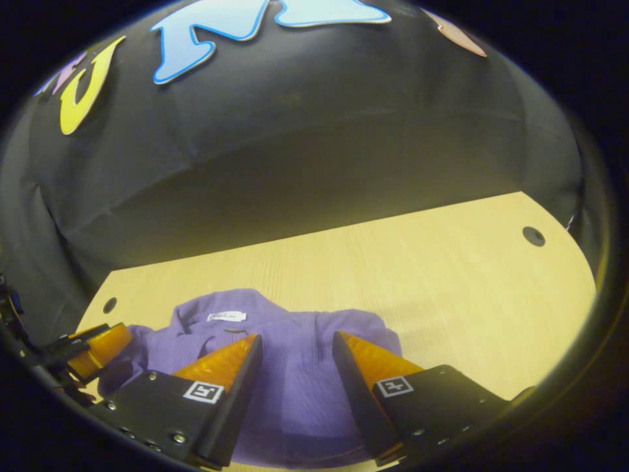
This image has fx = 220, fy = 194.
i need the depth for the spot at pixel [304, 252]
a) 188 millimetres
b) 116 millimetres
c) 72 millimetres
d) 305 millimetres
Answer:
d
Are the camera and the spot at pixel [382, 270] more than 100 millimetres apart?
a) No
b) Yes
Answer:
b
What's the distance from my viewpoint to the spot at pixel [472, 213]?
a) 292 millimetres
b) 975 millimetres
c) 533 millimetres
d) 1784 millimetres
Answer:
a
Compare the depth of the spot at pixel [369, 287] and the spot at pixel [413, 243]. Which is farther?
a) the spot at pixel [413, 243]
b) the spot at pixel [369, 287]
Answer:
a
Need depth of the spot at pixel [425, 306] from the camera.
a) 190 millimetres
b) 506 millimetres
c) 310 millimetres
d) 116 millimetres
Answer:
a
